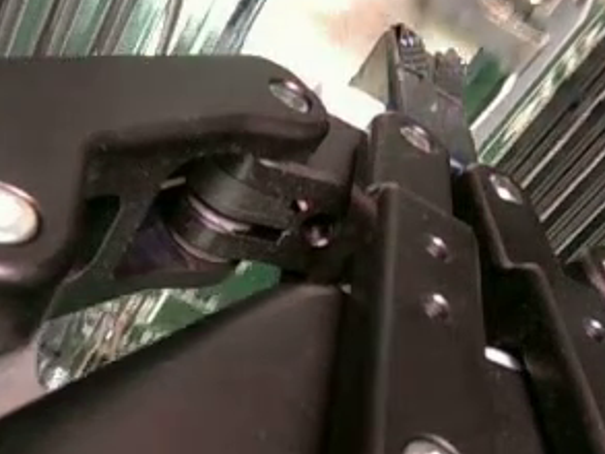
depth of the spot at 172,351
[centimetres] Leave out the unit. 7.7
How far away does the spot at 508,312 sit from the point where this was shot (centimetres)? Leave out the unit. 10.9
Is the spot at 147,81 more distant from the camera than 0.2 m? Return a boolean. false
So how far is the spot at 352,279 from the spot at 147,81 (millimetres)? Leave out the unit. 36
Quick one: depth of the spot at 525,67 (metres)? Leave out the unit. 0.174
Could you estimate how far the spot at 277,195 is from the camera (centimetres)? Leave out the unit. 11.9
